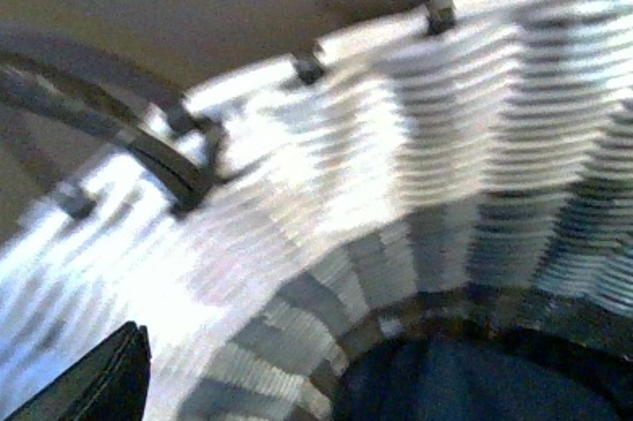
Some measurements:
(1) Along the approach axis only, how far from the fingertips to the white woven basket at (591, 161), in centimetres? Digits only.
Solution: 14.4
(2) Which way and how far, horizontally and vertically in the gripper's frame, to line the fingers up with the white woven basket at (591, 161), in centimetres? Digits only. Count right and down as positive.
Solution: +8.7, +4.5
